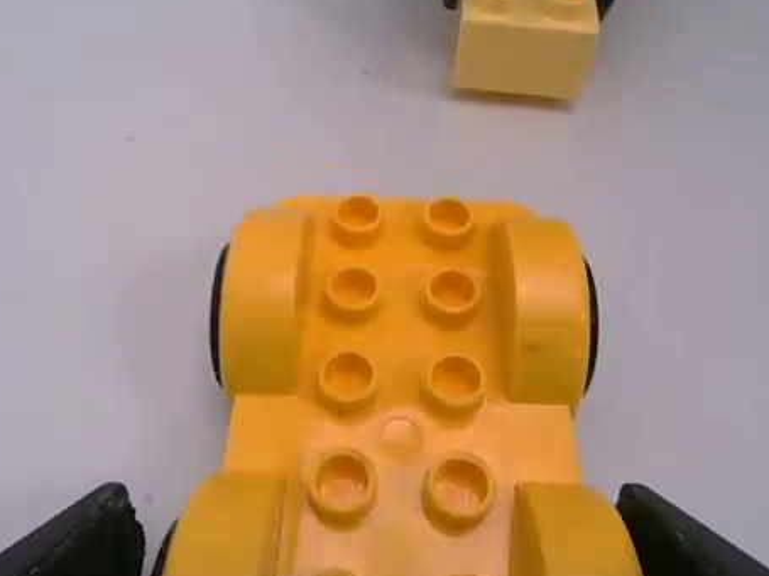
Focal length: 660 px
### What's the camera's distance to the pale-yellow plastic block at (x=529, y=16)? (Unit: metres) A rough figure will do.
0.16 m

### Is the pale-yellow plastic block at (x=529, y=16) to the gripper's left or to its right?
Right

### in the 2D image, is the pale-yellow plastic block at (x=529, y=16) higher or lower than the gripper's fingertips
Higher

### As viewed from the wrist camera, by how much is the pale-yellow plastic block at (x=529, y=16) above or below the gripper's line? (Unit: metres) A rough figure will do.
0.06 m up

